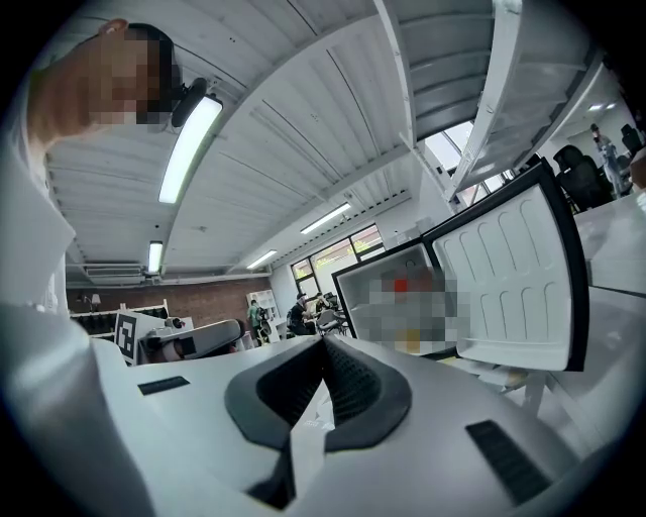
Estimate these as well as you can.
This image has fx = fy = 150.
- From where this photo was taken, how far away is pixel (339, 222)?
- It's about 420.7 centimetres away.
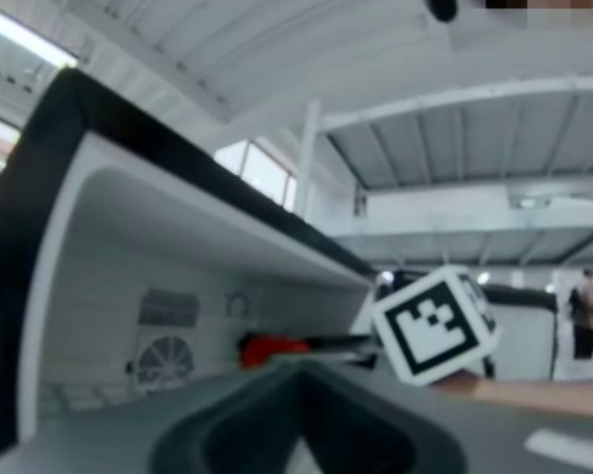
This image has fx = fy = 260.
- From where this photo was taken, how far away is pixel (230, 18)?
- It's about 142.1 centimetres away.
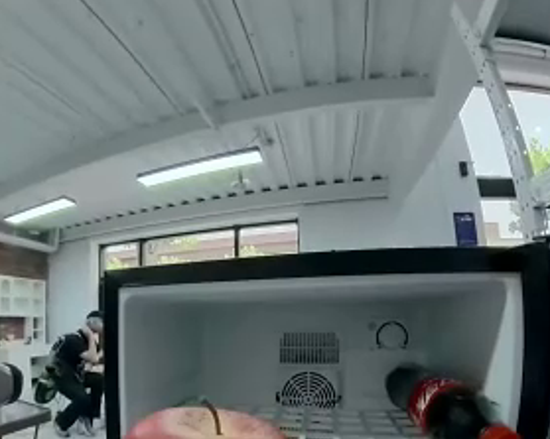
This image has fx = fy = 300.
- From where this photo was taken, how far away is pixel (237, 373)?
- It's about 41.9 centimetres away.
